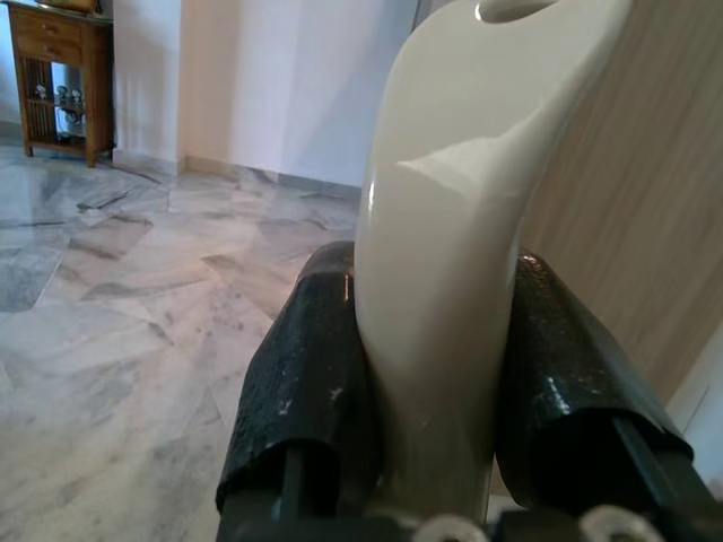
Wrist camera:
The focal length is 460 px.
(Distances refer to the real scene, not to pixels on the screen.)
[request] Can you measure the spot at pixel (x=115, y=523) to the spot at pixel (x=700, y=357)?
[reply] 1.107 m.
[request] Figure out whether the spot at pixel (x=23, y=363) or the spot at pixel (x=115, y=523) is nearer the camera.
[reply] The spot at pixel (x=115, y=523).
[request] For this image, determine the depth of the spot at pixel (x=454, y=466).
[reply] 0.065 m.
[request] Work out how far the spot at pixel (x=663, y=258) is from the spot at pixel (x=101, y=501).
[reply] 1.084 m.
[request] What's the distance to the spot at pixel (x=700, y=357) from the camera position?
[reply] 0.864 m.
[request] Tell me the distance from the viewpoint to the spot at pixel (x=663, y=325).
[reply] 0.834 m.
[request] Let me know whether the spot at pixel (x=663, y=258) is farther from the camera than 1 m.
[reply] No.
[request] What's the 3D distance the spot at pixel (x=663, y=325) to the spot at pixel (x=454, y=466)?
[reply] 0.939 m.
